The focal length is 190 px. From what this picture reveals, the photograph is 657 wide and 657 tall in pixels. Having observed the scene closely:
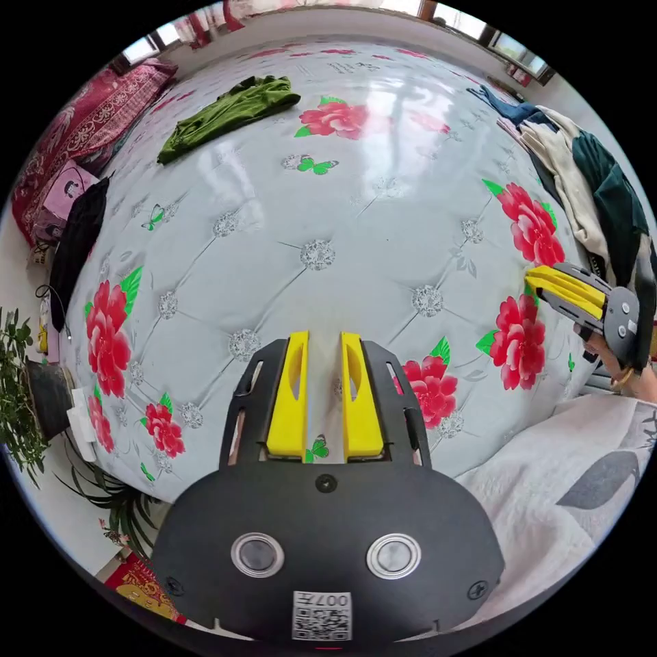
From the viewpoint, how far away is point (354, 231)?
0.18m

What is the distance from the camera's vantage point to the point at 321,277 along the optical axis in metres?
0.18

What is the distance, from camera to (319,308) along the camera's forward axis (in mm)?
177

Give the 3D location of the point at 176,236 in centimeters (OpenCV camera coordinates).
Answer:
(-19.7, -12.4, 17.8)

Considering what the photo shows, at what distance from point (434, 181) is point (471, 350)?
214 millimetres

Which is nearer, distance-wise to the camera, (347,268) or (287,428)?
(287,428)

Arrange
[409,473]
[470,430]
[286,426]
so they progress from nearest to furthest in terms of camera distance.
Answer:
1. [409,473]
2. [286,426]
3. [470,430]

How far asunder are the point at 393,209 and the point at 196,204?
0.808ft

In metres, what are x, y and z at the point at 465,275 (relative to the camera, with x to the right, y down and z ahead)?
(0.149, -0.064, 0.176)

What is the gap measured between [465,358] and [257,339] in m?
0.21

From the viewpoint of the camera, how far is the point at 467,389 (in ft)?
0.57

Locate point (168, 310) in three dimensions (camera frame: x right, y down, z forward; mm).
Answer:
(-193, -28, 177)

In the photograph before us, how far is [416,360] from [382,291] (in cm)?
7.4

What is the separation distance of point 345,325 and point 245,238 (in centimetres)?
14.0

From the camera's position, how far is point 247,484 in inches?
1.71

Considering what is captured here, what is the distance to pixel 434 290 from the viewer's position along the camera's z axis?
6.96 inches

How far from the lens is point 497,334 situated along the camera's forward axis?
0.17 meters

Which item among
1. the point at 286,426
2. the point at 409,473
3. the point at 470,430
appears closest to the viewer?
the point at 409,473

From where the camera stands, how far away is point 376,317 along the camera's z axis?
0.18 m

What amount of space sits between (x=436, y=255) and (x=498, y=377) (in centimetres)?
16.1

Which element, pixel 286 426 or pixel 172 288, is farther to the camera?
pixel 172 288

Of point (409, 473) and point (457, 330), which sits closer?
point (409, 473)

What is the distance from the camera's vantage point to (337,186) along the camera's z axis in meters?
0.18
